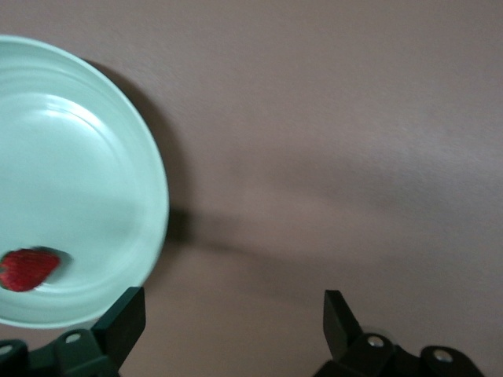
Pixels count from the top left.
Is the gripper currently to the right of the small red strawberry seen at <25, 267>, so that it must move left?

Yes

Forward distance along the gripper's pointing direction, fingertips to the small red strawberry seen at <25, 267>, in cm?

About 5.0cm

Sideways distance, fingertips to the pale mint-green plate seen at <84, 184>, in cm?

11.3cm left

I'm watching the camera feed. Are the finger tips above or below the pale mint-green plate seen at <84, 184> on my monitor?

Below

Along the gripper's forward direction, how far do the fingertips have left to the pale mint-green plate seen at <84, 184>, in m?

About 0.062m

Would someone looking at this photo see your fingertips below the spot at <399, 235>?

Yes

